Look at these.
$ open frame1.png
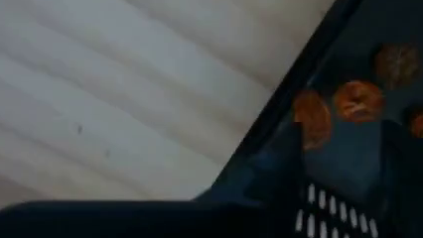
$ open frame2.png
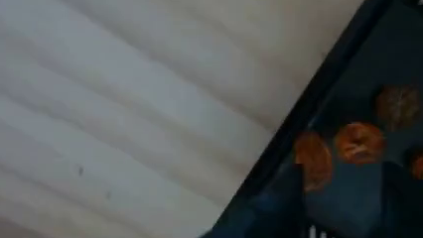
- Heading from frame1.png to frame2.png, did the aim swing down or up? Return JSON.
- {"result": "up"}
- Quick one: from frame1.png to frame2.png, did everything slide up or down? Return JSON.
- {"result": "down"}
